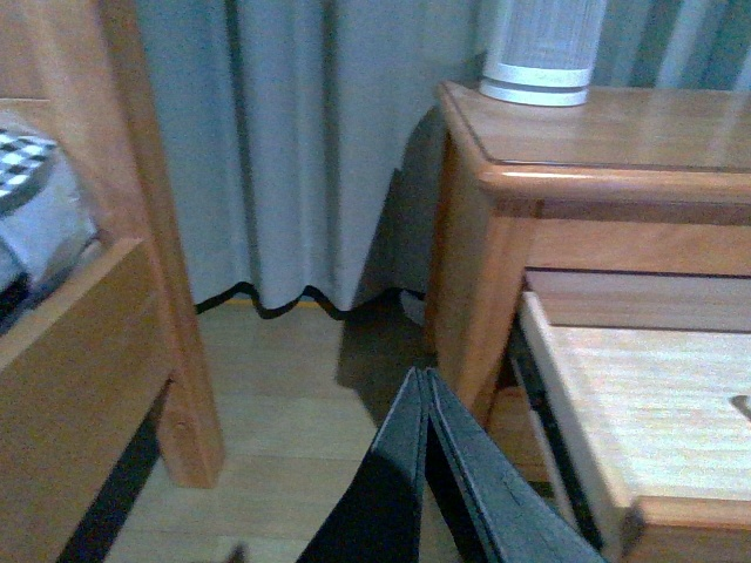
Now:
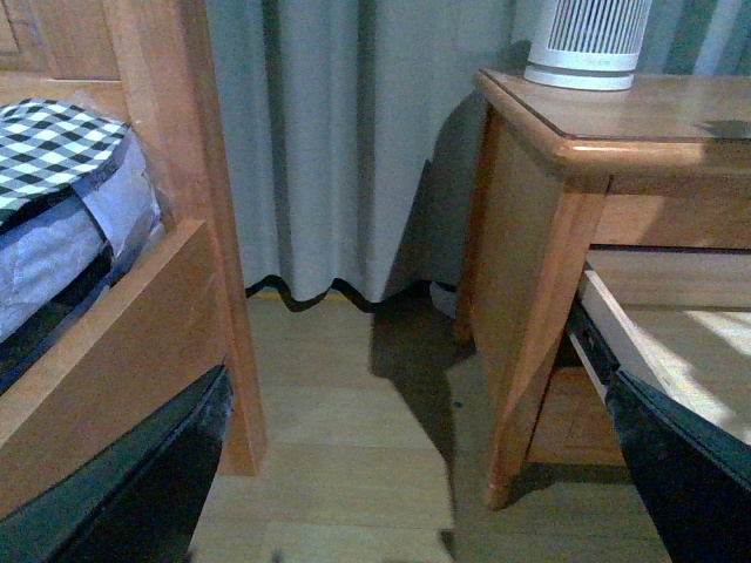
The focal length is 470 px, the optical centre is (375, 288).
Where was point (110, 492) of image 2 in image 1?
on the gripper
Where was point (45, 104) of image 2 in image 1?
out of view
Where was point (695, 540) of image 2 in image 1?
on the gripper
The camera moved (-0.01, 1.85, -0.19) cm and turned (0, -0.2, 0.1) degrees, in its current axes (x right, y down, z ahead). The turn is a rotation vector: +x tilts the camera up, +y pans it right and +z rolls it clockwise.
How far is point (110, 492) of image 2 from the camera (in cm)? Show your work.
In image 1: it moves with the camera, so can't triangulate
Depth by eye ≈ 6.5 cm
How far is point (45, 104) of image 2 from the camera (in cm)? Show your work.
In image 1: out of view, so can't triangulate
Depth by eye ≈ 36.0 cm
